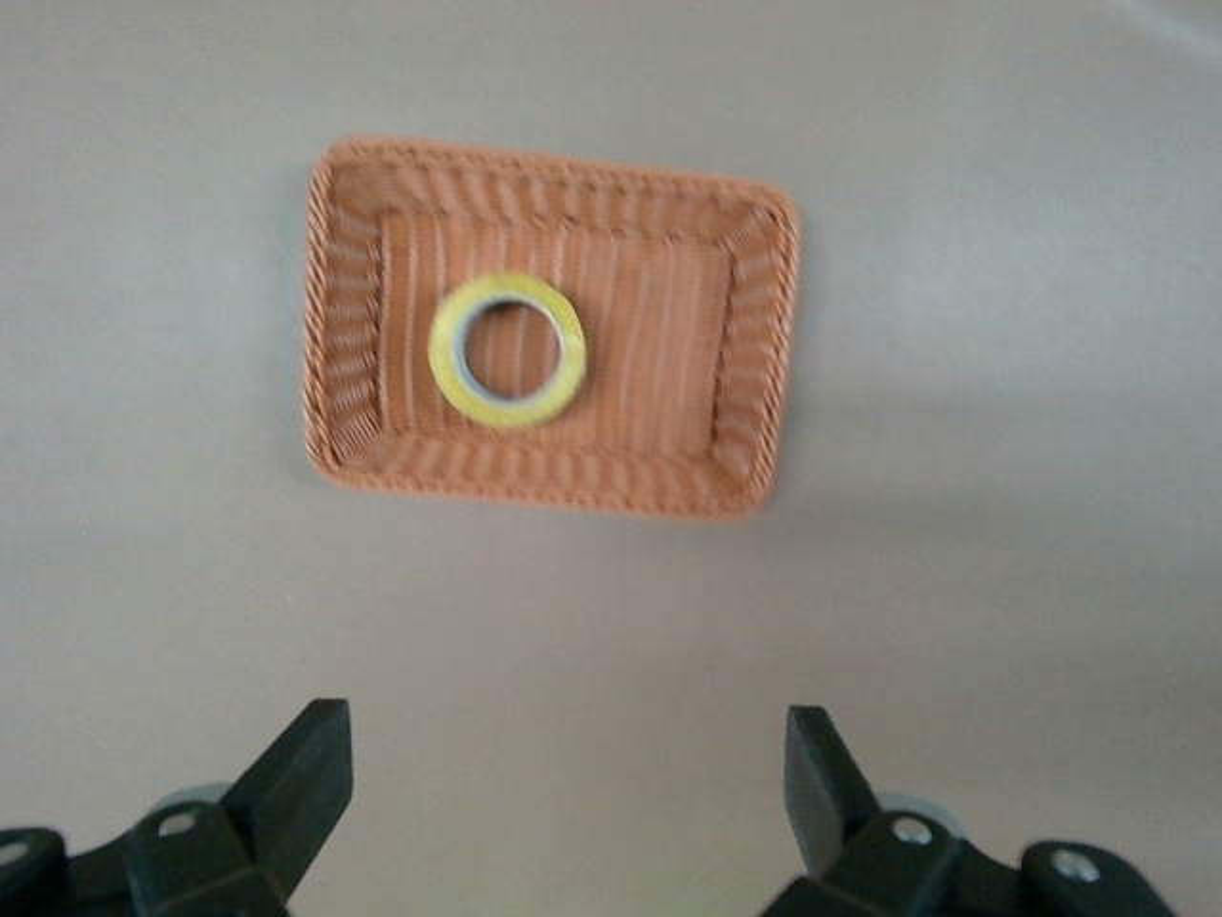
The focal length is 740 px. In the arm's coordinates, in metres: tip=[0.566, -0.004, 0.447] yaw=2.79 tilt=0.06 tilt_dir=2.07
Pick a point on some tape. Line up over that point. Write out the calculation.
Tape: pixel (489, 291)
Going straight down, the gripper lands at: (579, 479)
Gap right in the image ≈ -0.064 m
Gap up in the image ≈ 0.144 m
Image right, in the arm's axes = (cos(yaw), sin(yaw)) = (cos(2.79), sin(2.79)) = (-0.939, 0.344)
Image up, in the arm's axes = (-sin(yaw), cos(yaw)) = (-0.344, -0.939)
Move = gap right × image right + gap up × image up = -0.064 × (-0.939, 0.344) + 0.144 × (-0.344, -0.939) = (0.011, -0.157) m
Target = tip + move = (0.566, -0.004) + (0.011, -0.157) = (0.577, -0.161) m
Distance to move = √(0.011² + (-0.157)²) = 0.157 m
Lined up to begin with (within 0.02 m)? 0.157 ≥ 0.02, so no
